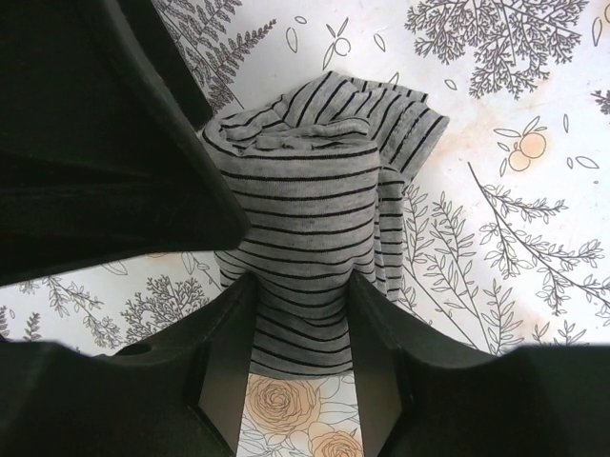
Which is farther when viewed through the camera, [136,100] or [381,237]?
[381,237]

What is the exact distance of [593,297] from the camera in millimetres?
157

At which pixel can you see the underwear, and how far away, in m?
[305, 209], 0.119 m

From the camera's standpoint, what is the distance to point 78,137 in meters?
0.071

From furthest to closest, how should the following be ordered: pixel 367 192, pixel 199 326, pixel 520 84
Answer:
pixel 520 84 → pixel 367 192 → pixel 199 326

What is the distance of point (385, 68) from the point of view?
0.493 ft

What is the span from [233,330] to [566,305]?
5.73 inches

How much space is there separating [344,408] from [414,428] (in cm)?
13.5

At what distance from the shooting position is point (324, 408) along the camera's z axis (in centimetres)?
18.7

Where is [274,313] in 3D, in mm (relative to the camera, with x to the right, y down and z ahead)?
(-12, 31, 142)

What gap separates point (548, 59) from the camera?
0.141 m

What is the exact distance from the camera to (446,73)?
0.148 m

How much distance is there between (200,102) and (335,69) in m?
0.057

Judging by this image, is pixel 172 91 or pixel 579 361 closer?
pixel 579 361

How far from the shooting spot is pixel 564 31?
0.456ft

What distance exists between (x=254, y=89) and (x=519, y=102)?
107 millimetres

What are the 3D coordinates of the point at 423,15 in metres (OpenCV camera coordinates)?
(0.046, -0.085, 0.144)

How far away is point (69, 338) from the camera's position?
0.201 m
